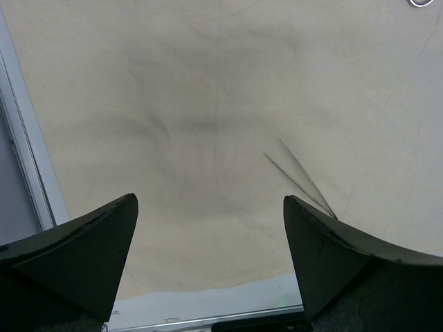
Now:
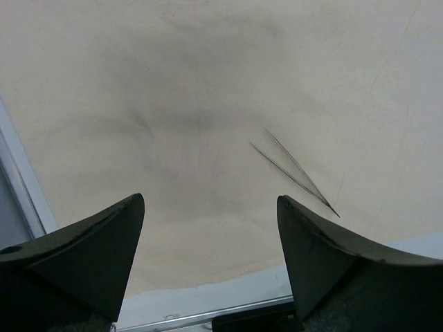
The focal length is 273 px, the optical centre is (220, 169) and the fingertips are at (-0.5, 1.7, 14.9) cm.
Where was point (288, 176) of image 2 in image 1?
[298, 187]
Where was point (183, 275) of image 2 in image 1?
[188, 279]
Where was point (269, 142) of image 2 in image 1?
[282, 153]
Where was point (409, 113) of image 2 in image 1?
[420, 133]
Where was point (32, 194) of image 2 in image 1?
[47, 189]
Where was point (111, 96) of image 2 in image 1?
[133, 98]
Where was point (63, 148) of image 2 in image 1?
[82, 145]
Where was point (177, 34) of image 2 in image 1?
[201, 44]
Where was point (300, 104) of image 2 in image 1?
[314, 117]
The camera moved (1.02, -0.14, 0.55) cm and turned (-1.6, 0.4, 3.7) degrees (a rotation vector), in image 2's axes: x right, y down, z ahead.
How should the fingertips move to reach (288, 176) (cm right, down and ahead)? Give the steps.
Same point in image 1: (298, 187)
Lens distortion: small
With the camera's turn undone = (298, 187) rotated by (1.6, -0.4, -3.7) degrees = (297, 174)
Parallax in x = 297 − 288 = 9 px, too small to triangulate
Depth ≈ 27.0 cm
Right of the camera = (x − centre x) × depth / focal length = (288 − 220) × 27.0 / 273 = 6.7 cm
Down from the camera = (y − centre y) × depth / focal length = (176 − 169) × 27.0 / 273 = 0.7 cm
From the fingertips = (right, down, depth) − fingertips = (6.7, 0.7, 27.0) − (-0.5, 1.7, 14.9) = (7.2, -1.0, 12.1) cm
Between the fingers? no
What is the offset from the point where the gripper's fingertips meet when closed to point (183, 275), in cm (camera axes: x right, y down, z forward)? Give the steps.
Same point in image 1: (188, 279)
Lens distortion: small
With the camera's turn undone = (188, 279) rotated by (1.6, -0.4, -3.7) degrees = (193, 272)
Parallax in x = 193 − 183 = 10 px
Pixels from centre = 193 − 220 = -27 px
Depth = (focal length × move right − pixels from centre × move ahead) / parallax = (273 × 1.02 − (-27) × 0.55) / 10 = (278.46 − (-14.85)) / 10 = 293.31 / 10 = 29.3 cm
Right of the camera = (x − centre x) × depth / focal length = (183 − 220) × 29.3 / 273 = -4.0 cm
Down from the camera = (y − centre y) × depth / focal length = (275 − 169) × 29.3 / 273 = 11.4 cm
From the fingertips = (right, down, depth) − fingertips = (-4.0, 11.4, 29.3) − (-0.5, 1.7, 14.9) = (-3.5, 9.7, 14.4) cm
Between the fingers? no
